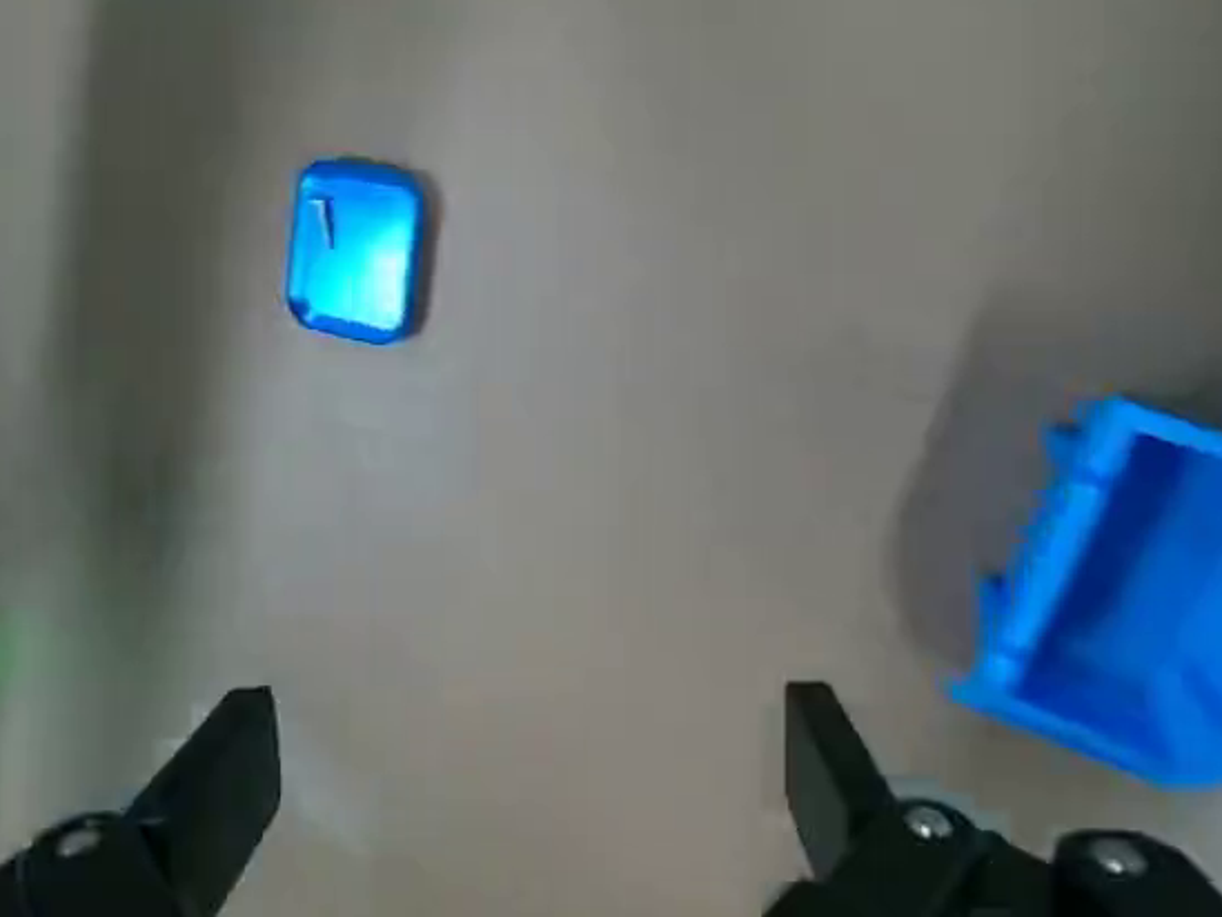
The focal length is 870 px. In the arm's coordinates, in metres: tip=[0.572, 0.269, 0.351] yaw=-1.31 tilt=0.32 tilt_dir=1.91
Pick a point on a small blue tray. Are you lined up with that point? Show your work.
Small blue tray: at (1140, 617)
Going straight down, the gripper lands at: (770, 399)
Error right in the image: about 0.188 m
Error up in the image: about -0.105 m
Image right, in the arm's axes = (cos(yaw), sin(yaw)) = (cos(-1.31), sin(-1.31)) = (0.258, -0.966)
Image up, in the arm's axes = (-sin(yaw), cos(yaw)) = (0.966, 0.258)
Move = error right * image right + error up * image up = 0.188 * (0.258, -0.966) + (-0.105) * (0.966, 0.258) = (-0.053, -0.209) m
Target = tip + move = (0.572, 0.269) + (-0.053, -0.209) = (0.519, 0.060) m
Length of the move = sqrt((-0.053)^2 + (-0.209)^2) = 0.216 m
Lined up (within 0.02 m)? 0.216 >= 0.02, so no
